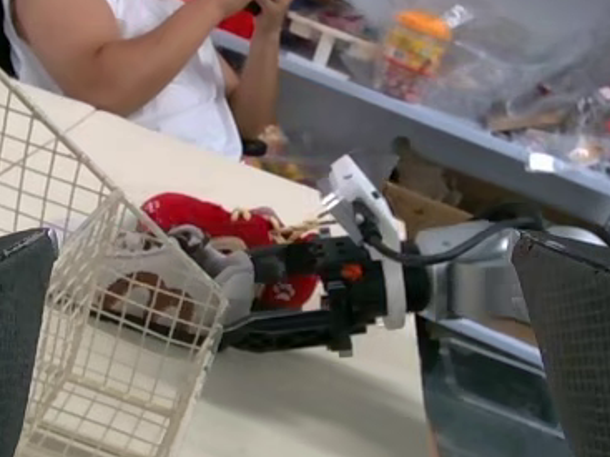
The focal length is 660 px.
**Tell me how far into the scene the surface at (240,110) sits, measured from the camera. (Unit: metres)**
Its depth is about 1.277 m.

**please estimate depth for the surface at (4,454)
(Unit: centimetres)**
Roughly 7.7 cm.

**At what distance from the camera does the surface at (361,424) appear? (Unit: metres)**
Somewhere near 0.441 m.

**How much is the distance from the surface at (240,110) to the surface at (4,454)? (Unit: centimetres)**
It comes to 123.2 cm.

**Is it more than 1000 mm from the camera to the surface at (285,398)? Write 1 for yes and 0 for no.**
0

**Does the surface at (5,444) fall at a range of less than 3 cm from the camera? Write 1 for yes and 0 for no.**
0

